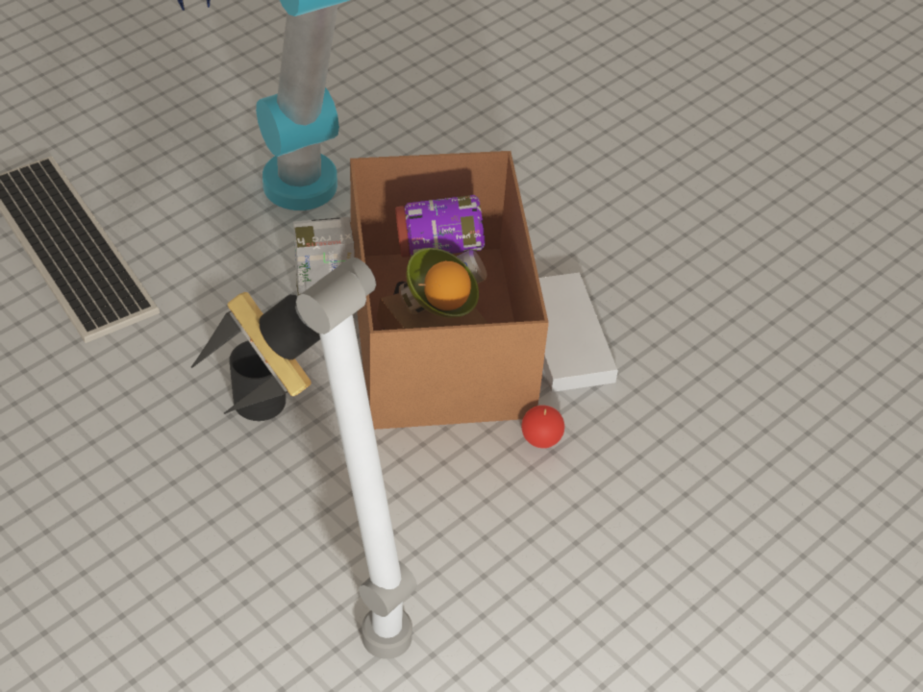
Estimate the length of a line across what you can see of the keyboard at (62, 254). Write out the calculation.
Real size ≈ 13.3 cm
Edge pixels: (38, 271), (102, 228)
Size in the image = √((102 − 38)² + (271 − 228)²) = 77 px
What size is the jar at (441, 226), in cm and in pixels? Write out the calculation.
Real size ≈ 13.0 cm
Edge pixels: (398, 232), (481, 222)
Size in the image = √((481 − 398)² + (232 − 222)²) = 84 px
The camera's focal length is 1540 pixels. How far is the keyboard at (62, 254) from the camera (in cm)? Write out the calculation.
Depth = focal length × real size ÷ size in the image = 1540 × 13.3 ÷ 77 = 266.0 cm
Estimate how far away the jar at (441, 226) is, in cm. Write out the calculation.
Depth = focal length × real size ÷ size in the image = 1540 × 13.0 ÷ 84 = 238.3 cm
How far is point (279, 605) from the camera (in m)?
2.16
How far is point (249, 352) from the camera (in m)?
2.37
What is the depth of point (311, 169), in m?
2.67
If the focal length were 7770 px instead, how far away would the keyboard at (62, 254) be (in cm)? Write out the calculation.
Depth = focal length × real size ÷ size in the image = 7770 × 13.3 ÷ 77 = 1342.1 cm
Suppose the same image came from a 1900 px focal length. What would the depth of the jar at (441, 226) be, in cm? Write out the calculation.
Depth = focal length × real size ÷ size in the image = 1900 × 13.0 ÷ 84 = 294.0 cm
